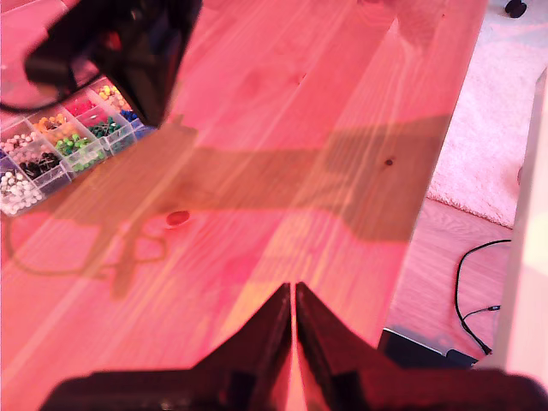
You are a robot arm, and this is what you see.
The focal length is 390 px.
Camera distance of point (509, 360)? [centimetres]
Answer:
21.6 cm.
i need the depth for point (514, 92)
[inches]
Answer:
58.8 in.
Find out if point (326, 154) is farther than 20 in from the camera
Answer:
No.
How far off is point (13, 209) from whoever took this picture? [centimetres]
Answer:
25.3 cm.
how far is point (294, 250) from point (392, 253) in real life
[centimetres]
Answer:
6.6 cm.
